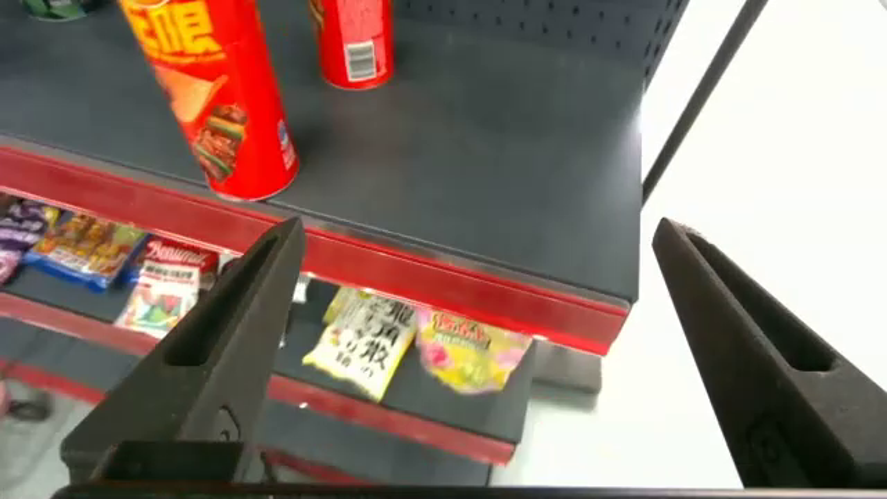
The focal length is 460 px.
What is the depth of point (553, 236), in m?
0.312
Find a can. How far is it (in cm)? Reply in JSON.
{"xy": [198, 35], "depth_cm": 22.4}
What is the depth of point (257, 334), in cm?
9.3
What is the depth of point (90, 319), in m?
0.701
